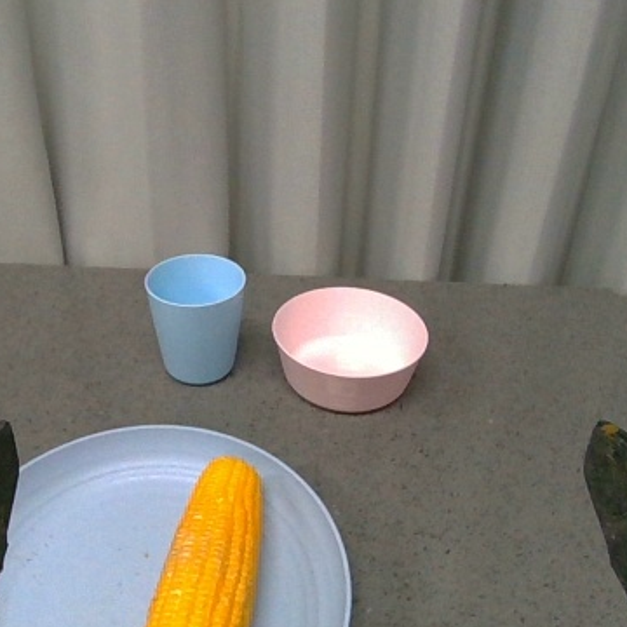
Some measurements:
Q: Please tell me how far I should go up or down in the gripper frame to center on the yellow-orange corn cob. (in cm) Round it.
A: down 23 cm
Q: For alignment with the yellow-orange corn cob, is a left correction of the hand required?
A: yes
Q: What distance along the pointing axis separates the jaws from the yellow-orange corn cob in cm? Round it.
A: 13 cm
